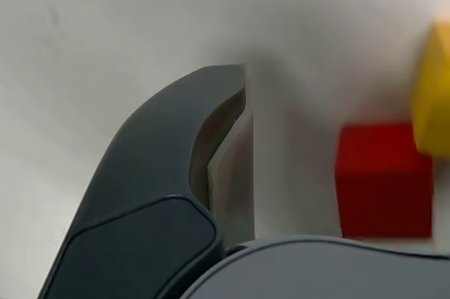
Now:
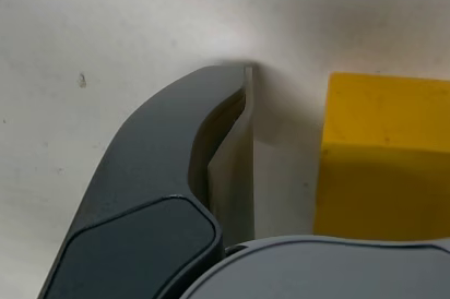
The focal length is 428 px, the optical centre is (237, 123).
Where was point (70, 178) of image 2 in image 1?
[179, 61]
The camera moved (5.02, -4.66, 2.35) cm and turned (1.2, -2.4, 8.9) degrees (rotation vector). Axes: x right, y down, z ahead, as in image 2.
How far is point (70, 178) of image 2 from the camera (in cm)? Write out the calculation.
Same point in image 1: (179, 61)
Lens distortion: small
Without the rotation = (179, 61) rotated by (-1.2, 2.4, -8.9) degrees = (189, 79)
Parallax in x = 189 − 70 = 119 px
Pixels from centre = 189 − 237 = -48 px
Depth = (focal length × move right − pixels from centre × move ahead) ÷ parallax = (428 × 5.02 − (-48) × 2.35) ÷ 119 = (2148.56 − (-112.8)) ÷ 119 = 2261.36 ÷ 119 = 19.0 cm
